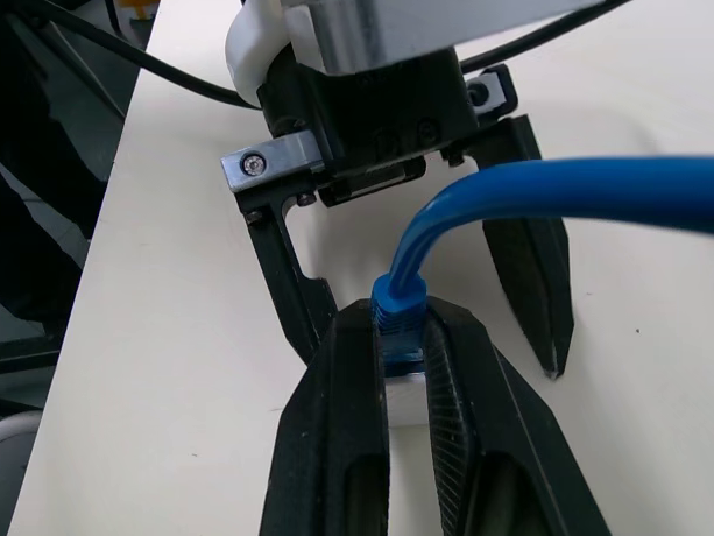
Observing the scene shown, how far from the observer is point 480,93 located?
128 mm

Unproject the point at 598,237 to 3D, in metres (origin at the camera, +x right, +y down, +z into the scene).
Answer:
(0.089, -0.011, 0.172)

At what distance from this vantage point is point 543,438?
6.2 centimetres

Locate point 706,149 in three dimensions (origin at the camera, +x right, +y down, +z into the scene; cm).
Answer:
(14.7, -5.0, 19.5)

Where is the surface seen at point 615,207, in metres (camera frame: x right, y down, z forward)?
(0.024, -0.006, 0.043)

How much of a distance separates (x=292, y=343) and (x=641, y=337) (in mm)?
113

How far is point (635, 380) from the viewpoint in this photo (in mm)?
144

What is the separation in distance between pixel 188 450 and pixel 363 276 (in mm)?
85

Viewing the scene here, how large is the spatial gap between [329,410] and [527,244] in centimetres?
8.4

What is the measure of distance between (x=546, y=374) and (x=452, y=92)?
8.9 centimetres

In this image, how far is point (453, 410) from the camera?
0.219 feet

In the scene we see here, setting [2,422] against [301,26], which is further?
[2,422]

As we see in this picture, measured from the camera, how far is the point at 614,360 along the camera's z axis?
14.6cm

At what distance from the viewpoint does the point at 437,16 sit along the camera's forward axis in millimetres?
65

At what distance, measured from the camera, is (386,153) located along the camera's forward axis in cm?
11.2

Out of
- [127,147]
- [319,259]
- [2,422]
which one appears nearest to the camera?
[319,259]

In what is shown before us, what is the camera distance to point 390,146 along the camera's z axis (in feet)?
0.367

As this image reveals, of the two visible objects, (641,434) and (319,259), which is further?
(319,259)

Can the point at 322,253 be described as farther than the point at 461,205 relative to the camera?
Yes

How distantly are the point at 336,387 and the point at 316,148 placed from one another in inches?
2.70

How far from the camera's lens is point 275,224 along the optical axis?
0.123 meters

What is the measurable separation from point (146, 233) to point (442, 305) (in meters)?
0.161

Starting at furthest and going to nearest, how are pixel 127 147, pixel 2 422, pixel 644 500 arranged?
1. pixel 2 422
2. pixel 127 147
3. pixel 644 500
